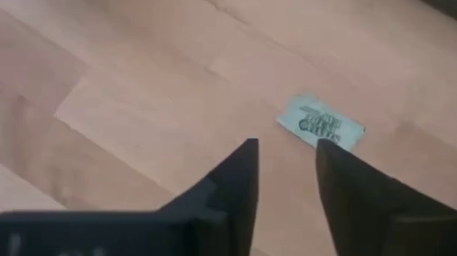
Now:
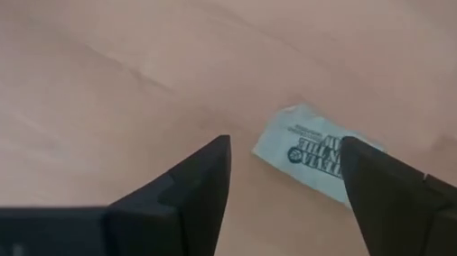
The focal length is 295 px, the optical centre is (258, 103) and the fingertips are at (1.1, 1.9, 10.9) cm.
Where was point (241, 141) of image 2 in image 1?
[270, 114]
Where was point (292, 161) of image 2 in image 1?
[301, 129]
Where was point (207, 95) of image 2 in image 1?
[251, 85]
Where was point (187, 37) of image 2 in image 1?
[241, 50]
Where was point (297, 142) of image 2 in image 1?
[305, 116]
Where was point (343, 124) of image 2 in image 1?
[335, 107]
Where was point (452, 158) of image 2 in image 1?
[410, 136]
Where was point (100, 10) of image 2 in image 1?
[190, 32]
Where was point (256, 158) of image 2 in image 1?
[279, 125]
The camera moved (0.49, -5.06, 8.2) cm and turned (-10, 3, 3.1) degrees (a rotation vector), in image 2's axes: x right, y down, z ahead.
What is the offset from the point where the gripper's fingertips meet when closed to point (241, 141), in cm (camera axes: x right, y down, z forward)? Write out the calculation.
In image 1: (270, 114)
Lens distortion: small
Corrected for the turn = (270, 114) rotated by (10, -3, -3.1) degrees = (254, 62)
Parallax in y = 62 - 141 = -79 px
Pixels from centre = 62 - 103 = -41 px
Depth = (focal length * move down - pixels from centre * move ahead) / parallax = (295 * (-5.06) - (-41) * 8.2) / (-79) = (-1492.7 - (-336.2)) / (-79) = -1156.5 / (-79) = 14.6 cm
Right of the camera = (x - centre x) * depth / focal length = (241 - 258) * 14.6 / 295 = -0.8 cm
Down from the camera = (y - centre y) * depth / focal length = (141 - 103) * 14.6 / 295 = 1.9 cm
Offset = (right, down, depth) - fingertips = (-0.8, 1.9, 14.6) - (1.1, 1.9, 10.9) = (-1.9, 0.0, 3.7) cm
Would closing now pinch that exact spot? no
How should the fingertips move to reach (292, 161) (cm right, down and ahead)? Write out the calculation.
In image 1: (301, 129)
Lens distortion: small
Corrected for the turn = (301, 129) rotated by (10, -3, -3.1) degrees = (285, 75)
Parallax in y = 75 - 161 = -86 px
Pixels from centre = 75 - 103 = -28 px
Depth = (focal length * move down - pixels from centre * move ahead) / parallax = (295 * (-5.06) - (-28) * 8.2) / (-86) = (-1492.7 - (-229.6)) / (-86) = -1263.1 / (-86) = 14.7 cm
Right of the camera = (x - centre x) * depth / focal length = (292 - 258) * 14.7 / 295 = 1.7 cm
Down from the camera = (y - centre y) * depth / focal length = (161 - 103) * 14.7 / 295 = 2.9 cm
Offset = (right, down, depth) - fingertips = (1.7, 2.9, 14.7) - (1.1, 1.9, 10.9) = (0.6, 1.0, 3.8) cm
Would closing now pinch that exact spot? no
